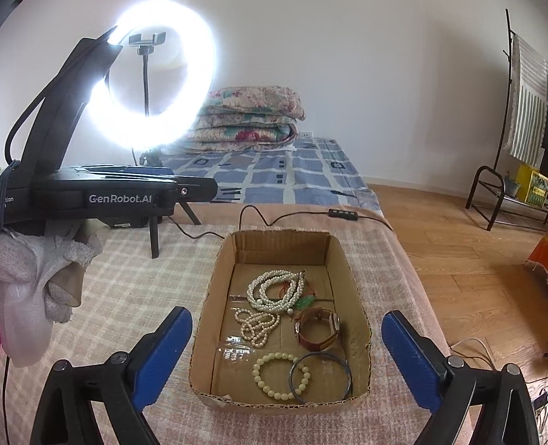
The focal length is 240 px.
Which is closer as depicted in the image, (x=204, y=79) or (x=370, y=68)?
(x=204, y=79)

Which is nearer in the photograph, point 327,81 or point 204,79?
point 204,79

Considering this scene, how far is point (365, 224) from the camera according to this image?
514 millimetres

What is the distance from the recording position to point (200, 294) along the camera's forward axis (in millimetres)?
338

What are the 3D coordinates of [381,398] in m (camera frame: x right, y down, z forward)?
(0.119, 0.194, 0.191)

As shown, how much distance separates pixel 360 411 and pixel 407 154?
67.76 inches

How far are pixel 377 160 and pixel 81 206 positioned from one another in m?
1.74

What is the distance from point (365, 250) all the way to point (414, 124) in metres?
1.45

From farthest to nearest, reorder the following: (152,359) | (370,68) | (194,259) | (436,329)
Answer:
1. (370,68)
2. (194,259)
3. (436,329)
4. (152,359)

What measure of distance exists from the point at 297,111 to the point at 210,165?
1.492 ft

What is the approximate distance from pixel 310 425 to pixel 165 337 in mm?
200

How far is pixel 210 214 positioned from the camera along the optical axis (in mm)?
552

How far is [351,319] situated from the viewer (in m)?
0.26

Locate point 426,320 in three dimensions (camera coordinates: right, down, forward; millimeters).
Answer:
(237, 149, 293)

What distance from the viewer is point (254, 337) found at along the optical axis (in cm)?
26.7

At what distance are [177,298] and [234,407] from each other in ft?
0.70

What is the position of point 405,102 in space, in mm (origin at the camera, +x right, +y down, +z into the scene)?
(883, -843, 1304)

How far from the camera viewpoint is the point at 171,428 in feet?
0.53

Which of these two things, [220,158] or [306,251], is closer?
[306,251]

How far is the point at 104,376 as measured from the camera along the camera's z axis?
0.05m

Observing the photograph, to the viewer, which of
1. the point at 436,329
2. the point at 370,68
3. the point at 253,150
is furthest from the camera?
the point at 370,68

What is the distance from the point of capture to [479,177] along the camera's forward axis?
1.29 meters

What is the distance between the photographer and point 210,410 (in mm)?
189
